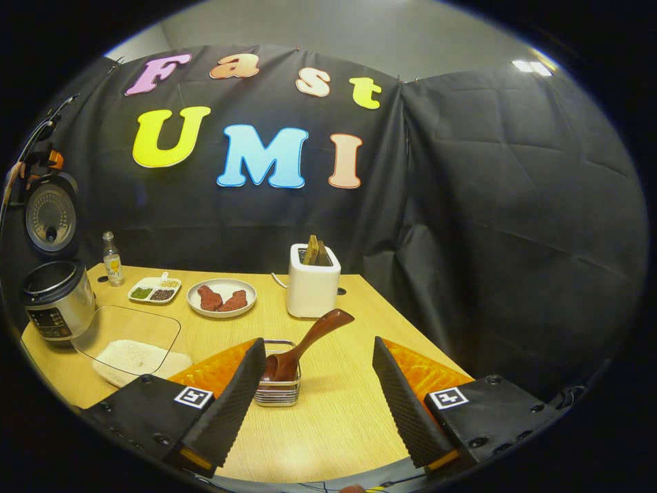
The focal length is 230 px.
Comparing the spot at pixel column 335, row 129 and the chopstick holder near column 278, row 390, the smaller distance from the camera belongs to the chopstick holder near column 278, row 390.
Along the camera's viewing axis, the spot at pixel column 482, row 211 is sixty-five centimetres out.
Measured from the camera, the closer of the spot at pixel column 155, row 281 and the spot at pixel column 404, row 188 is the spot at pixel column 155, row 281.
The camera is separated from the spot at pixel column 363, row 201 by one hundred two centimetres.
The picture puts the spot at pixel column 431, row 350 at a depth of forty-two centimetres.
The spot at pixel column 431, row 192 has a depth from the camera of eighty-eight centimetres.
